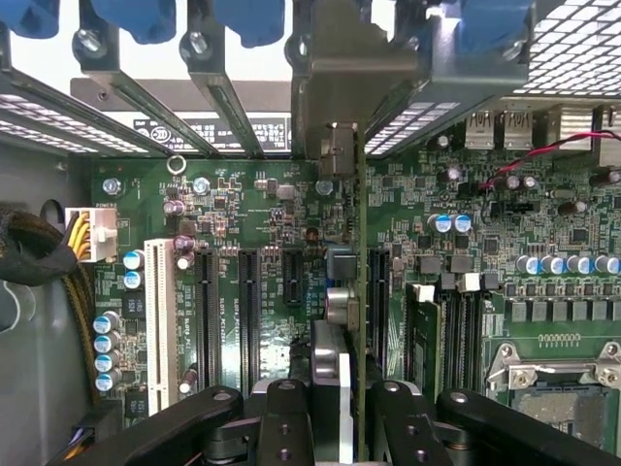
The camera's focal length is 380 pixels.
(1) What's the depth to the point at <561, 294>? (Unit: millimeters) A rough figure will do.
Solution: 191
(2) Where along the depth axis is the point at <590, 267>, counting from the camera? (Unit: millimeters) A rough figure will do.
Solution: 186
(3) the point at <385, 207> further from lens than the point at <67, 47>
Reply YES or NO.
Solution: YES
